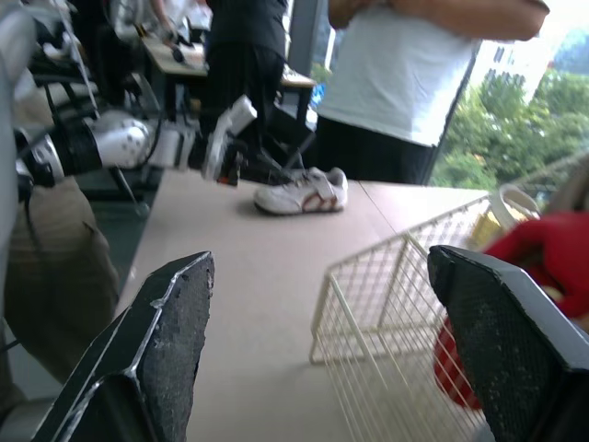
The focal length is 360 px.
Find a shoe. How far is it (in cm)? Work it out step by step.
Position in the image: (316, 192)
Opposite edges: (255, 194), (347, 188)
Apparent size = sqrt((347 - 255)^2 + (194 - 188)^2) = 92 px
Physical size: about 15.2 cm
Depth = focal length * physical size / apparent size = 360 * 15.2 / 92 = 59.5 cm
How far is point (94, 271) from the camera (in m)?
0.70
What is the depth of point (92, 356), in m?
0.06
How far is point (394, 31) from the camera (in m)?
0.80
